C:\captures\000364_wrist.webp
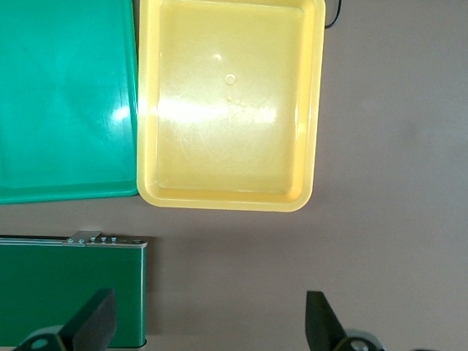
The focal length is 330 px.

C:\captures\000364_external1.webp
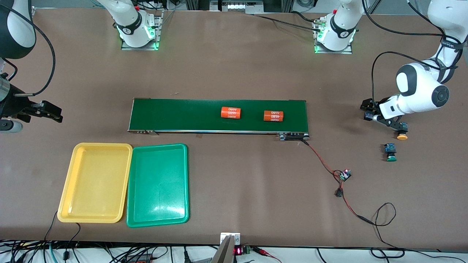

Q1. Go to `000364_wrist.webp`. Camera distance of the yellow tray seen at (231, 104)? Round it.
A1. 20 inches.

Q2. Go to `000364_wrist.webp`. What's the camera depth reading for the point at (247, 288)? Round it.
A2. 21 inches.

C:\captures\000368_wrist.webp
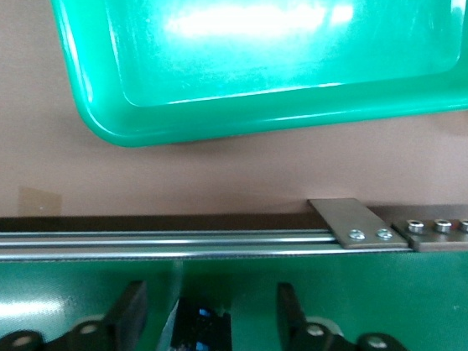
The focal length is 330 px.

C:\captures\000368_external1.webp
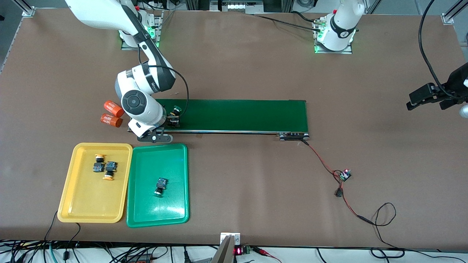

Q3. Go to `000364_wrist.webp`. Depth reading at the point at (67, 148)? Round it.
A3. 20 inches.

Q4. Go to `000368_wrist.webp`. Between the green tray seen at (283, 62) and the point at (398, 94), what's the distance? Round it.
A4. 3 inches.

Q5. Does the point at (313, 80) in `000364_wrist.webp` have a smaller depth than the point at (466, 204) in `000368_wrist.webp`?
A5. No.

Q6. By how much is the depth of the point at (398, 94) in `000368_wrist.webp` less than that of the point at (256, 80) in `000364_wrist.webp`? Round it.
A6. 12 inches.

